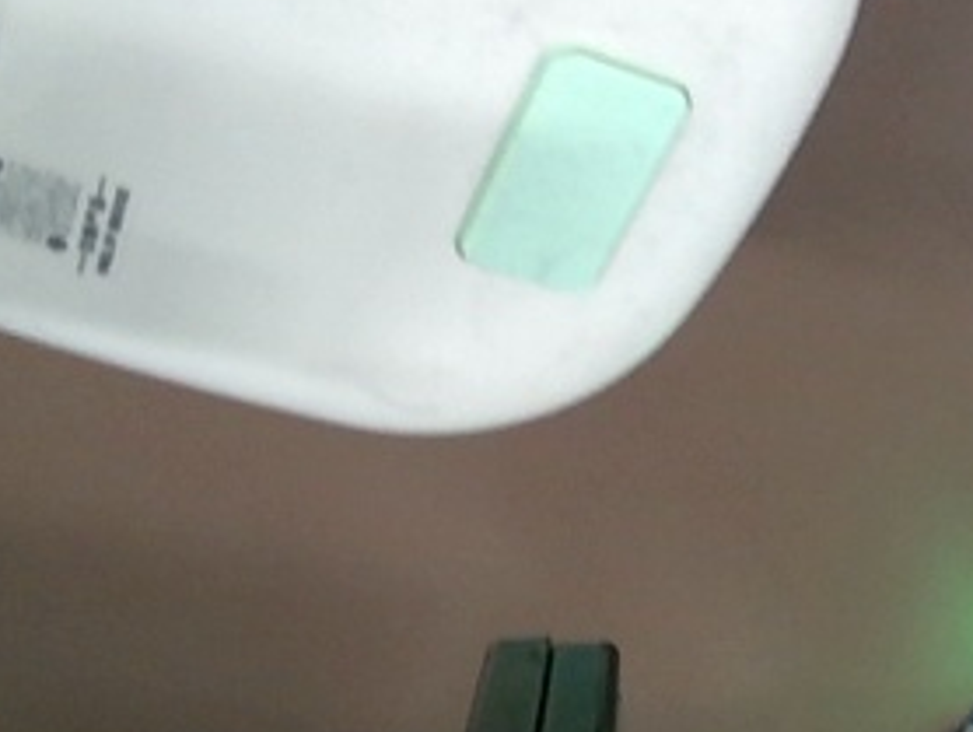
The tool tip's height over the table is 27.0 centimetres.
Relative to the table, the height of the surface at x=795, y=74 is 17.6 centimetres.
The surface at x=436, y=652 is 0.0 centimetres above the table.
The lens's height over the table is 36.7 centimetres.
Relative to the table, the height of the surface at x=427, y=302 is 18.3 centimetres.
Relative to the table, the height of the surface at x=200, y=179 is 18.4 centimetres.
